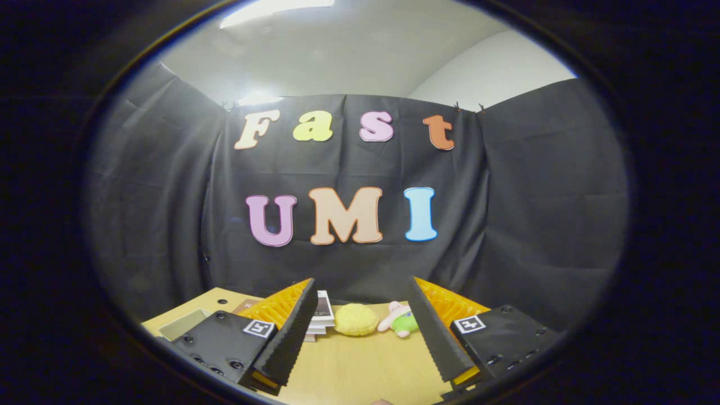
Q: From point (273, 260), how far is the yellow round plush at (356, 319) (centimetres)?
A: around 62 centimetres
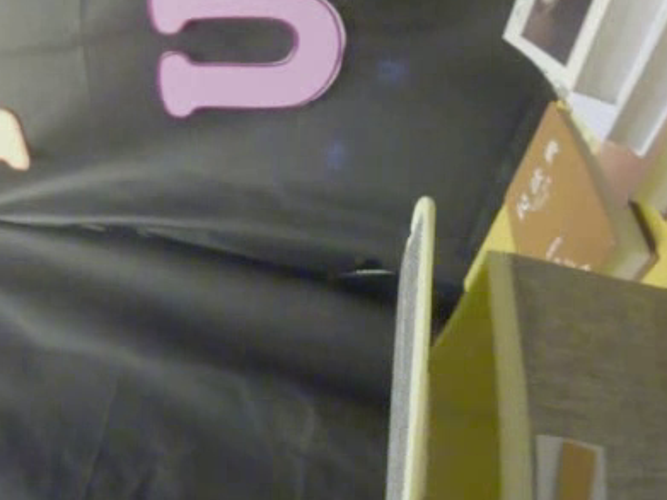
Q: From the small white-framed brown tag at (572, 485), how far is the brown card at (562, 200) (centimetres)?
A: around 40 centimetres
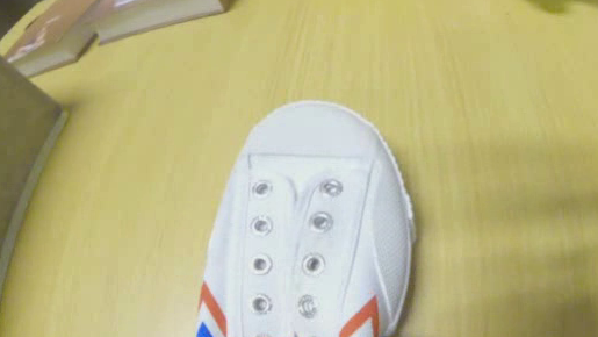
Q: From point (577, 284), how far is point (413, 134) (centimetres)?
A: around 14 centimetres
